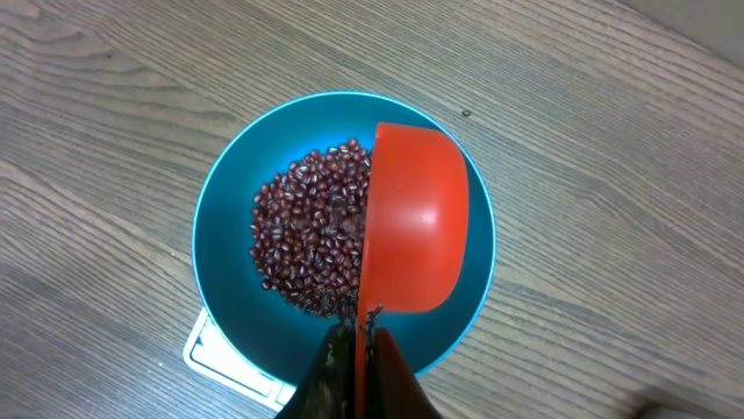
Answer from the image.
how far is the hand from the scale at pixel [213, 359] at the finger tips
I need it in m. Around 0.235 meters.
Operator here: in the gripper camera, should I jog up or down to aim at the scoop at pixel [416, 197]? Up.
From the wrist camera, does the blue bowl at pixel [274, 335] show up left or right of the gripper? Left.
Tell me if the scoop at pixel [416, 197] is further right than the fingers. Reply YES or NO. YES.
Robot self-check: advance 0.2 meters in gripper direction; still short of the blue bowl at pixel [274, 335]? Reply YES or NO. NO.
How far in front of the tool tip does the scoop at pixel [416, 197] sit along the gripper's pointing direction, ignoring sideways offset? I need it in m. Around 0.022 meters.
